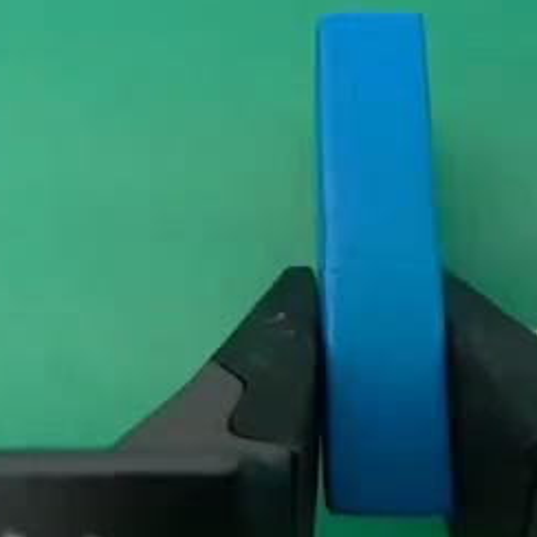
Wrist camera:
What length does the blue bar block have? Roughly is fine. Reply in plain English. Maybe 6 centimetres.
Can you tell whether the blue bar block is broader than 3 centimetres? Yes or no? No
Estimate the distance from the camera to the blue bar block. Roughly is fine. Reply in plain English. It's roughly 8 centimetres from the lens.
